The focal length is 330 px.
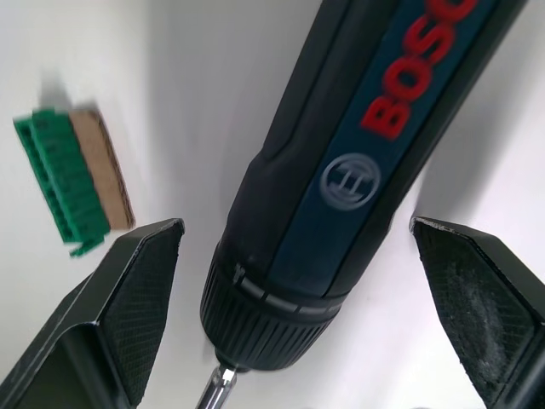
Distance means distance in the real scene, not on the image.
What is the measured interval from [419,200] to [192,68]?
79mm

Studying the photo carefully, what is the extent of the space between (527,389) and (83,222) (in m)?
0.132

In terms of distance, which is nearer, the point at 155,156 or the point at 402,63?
the point at 402,63

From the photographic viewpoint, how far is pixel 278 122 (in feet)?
0.260

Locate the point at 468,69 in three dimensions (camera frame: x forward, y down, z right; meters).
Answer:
(0.066, -0.027, 0.039)

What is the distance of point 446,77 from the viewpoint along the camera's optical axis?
0.067 m

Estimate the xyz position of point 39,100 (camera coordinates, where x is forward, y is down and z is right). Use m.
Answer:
(0.115, -0.036, -0.082)

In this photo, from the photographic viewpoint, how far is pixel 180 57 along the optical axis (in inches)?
3.89

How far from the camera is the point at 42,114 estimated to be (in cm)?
10.7

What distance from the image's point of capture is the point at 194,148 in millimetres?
111

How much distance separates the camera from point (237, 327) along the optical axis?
0.096 m

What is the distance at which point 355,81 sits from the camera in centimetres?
6.7

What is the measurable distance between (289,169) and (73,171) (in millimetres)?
83

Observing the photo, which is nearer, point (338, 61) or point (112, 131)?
point (338, 61)

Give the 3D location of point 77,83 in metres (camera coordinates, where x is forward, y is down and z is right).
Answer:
(0.111, -0.040, -0.066)

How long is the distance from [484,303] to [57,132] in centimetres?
13.2

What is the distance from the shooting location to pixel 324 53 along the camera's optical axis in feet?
0.232

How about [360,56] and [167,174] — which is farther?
[167,174]

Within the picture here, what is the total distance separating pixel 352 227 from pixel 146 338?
53 millimetres

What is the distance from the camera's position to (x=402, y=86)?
0.067 metres

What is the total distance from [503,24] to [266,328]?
0.289 ft
